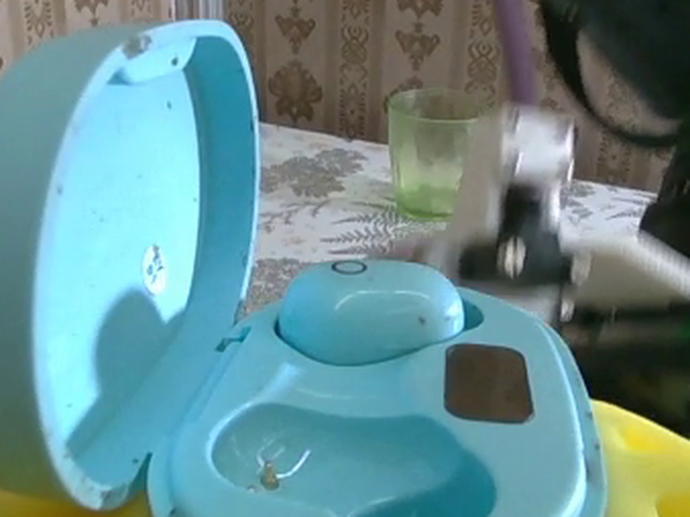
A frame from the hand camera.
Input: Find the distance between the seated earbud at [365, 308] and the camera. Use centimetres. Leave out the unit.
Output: 8.9
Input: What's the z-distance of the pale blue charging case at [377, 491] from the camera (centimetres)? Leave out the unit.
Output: 7.1
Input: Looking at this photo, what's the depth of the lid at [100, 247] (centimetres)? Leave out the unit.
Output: 8.9
